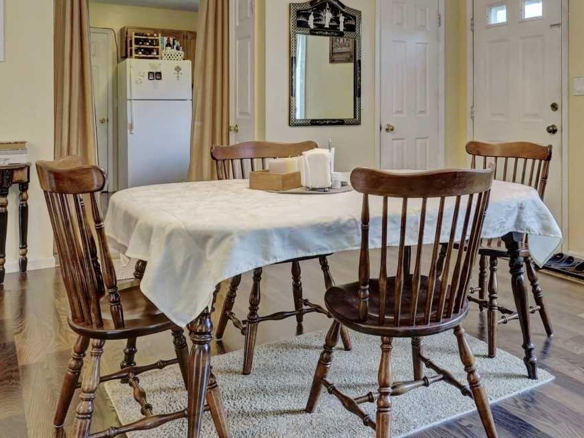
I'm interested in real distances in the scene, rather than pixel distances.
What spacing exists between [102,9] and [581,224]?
5.89 metres

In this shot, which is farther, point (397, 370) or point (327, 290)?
point (397, 370)

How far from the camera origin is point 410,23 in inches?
184

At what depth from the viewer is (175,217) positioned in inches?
72.2

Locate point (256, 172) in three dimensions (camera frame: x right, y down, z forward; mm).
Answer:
(-127, -195, 2394)

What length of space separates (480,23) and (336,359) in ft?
10.7

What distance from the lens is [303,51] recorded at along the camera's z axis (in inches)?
168

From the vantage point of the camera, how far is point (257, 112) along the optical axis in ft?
14.1

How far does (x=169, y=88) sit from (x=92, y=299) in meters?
5.37

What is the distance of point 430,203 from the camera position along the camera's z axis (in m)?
2.16

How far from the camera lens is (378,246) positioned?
82.5 inches

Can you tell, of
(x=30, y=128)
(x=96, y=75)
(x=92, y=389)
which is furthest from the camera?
(x=96, y=75)

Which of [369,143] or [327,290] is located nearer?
[327,290]

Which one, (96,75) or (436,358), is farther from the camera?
(96,75)

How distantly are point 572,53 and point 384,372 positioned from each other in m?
3.11

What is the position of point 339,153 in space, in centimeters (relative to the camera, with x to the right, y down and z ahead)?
(38, -51, 455)

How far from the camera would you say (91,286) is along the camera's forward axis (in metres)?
1.88

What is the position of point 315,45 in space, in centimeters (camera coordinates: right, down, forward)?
(18, -129, 431)

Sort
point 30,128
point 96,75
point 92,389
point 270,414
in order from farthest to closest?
point 96,75 → point 30,128 → point 270,414 → point 92,389

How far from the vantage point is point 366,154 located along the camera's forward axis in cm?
465

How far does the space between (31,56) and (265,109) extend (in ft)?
5.21

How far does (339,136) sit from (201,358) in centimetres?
293

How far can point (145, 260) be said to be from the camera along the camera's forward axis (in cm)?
198
